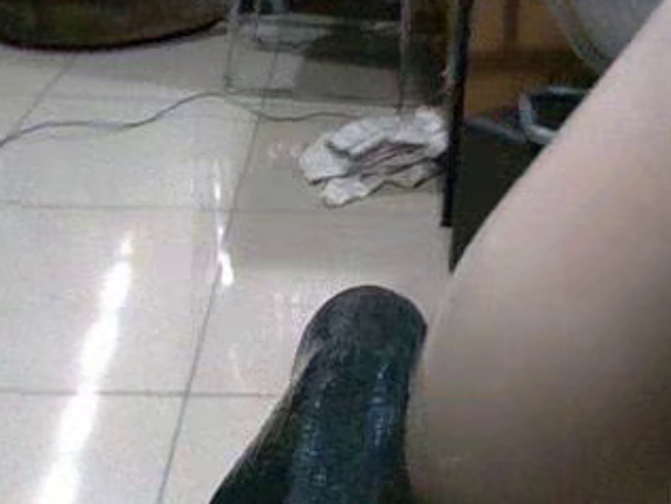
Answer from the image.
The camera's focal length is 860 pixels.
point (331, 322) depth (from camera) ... 8.8 centimeters
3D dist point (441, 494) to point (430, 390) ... 0.7 centimeters
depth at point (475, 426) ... 5.9 centimeters
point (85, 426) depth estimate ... 112.6 centimeters
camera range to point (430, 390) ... 6.2 centimeters
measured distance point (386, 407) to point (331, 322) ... 2.5 centimeters
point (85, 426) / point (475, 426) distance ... 113.4 centimeters
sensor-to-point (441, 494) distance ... 6.1 centimeters
